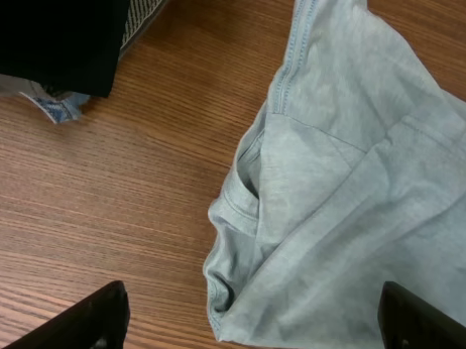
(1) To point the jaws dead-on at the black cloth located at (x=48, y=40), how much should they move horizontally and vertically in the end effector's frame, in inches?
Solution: Left by 2.7 inches, up by 2.6 inches
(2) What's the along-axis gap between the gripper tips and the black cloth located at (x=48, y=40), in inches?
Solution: 1.9 inches
